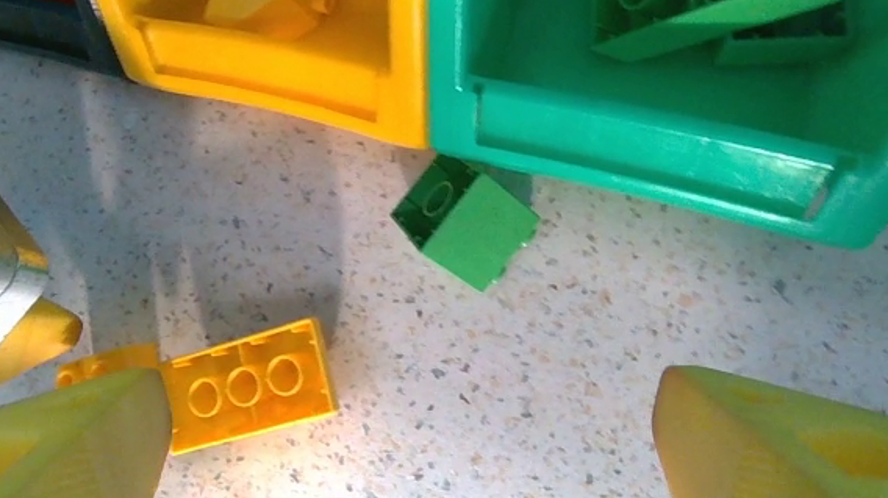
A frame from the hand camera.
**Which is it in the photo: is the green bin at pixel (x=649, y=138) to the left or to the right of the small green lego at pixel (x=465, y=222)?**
right

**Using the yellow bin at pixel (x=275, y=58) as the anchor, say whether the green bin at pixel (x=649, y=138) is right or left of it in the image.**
right

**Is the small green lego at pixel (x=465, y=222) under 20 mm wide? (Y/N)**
N

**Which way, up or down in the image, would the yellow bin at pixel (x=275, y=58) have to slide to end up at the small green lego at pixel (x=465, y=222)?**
down

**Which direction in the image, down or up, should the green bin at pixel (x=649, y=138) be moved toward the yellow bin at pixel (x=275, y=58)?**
up

